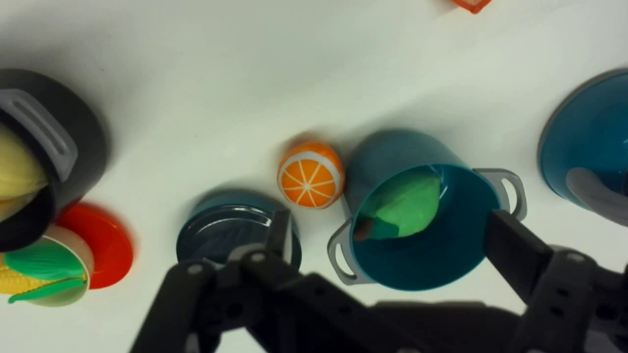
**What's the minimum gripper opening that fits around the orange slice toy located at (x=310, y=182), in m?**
Roughly 0.054 meters.

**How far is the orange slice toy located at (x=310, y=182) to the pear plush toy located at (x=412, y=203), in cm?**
Somewhere around 8.1 centimeters.

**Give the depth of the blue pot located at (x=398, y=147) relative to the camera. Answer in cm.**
It's roughly 27.9 centimeters from the lens.

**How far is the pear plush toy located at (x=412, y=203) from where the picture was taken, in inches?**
It's roughly 11.0 inches from the lens.

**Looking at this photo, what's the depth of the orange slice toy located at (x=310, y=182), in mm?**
About 277 millimeters from the camera.

